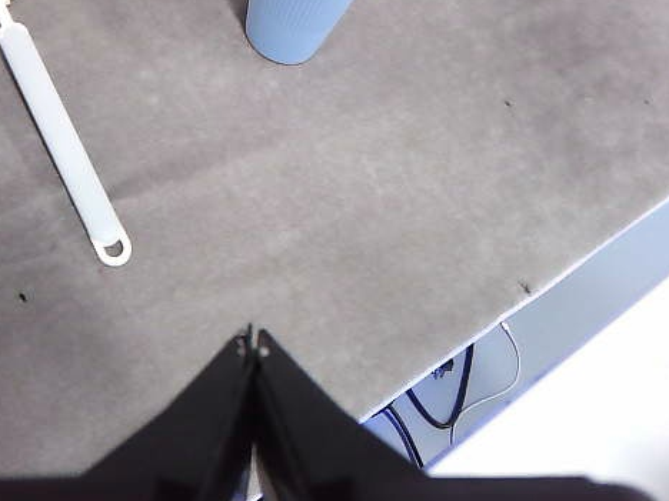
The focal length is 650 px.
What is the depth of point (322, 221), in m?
0.421
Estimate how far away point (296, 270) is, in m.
0.400
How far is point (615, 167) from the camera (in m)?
0.512
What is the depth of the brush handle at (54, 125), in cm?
40.1
